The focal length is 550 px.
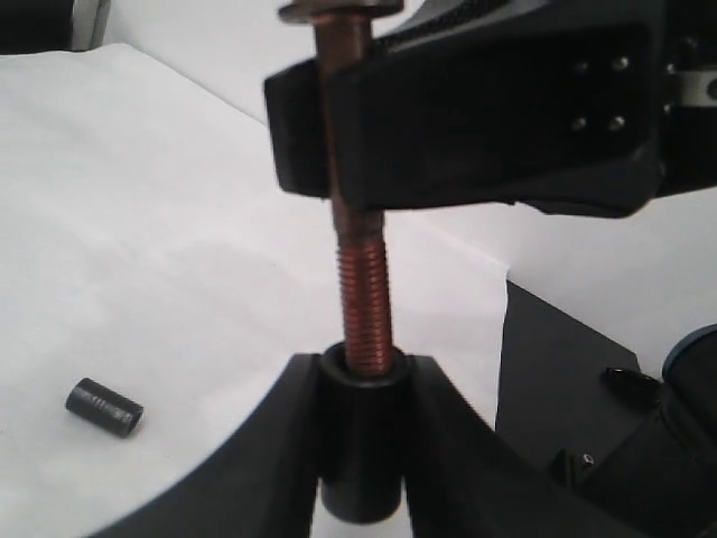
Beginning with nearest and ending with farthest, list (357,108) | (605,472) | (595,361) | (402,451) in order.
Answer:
1. (357,108)
2. (402,451)
3. (605,472)
4. (595,361)

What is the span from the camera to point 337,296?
46.1 cm

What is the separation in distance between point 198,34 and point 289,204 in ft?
0.959

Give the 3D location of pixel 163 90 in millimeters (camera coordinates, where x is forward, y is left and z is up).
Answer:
(657, 231, 183)

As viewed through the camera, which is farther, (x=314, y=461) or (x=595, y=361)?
(x=595, y=361)

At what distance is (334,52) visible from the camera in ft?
0.282

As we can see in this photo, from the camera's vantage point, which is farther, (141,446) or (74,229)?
(74,229)

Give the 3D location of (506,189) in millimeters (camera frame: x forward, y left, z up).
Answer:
(95, -25, 9)

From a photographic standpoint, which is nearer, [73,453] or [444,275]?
[73,453]

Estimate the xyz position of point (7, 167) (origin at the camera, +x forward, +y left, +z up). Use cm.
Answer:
(41.1, 25.9, 5.7)

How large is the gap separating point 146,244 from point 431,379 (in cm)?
34.9

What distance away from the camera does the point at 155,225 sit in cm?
43.1

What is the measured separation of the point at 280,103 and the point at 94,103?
1.755 ft

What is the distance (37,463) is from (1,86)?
1.285 feet

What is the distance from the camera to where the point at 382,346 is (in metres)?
0.101

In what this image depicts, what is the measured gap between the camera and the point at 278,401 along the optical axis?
9.3 centimetres

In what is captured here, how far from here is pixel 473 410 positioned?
0.300 ft

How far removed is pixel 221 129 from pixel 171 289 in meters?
0.305

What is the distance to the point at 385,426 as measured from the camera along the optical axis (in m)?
0.102

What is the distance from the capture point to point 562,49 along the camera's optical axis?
0.292 ft

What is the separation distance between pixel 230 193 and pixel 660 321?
491 millimetres

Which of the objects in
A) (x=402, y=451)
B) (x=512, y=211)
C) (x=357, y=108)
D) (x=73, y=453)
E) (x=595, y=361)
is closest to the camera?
(x=357, y=108)

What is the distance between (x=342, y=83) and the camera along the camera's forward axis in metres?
0.085
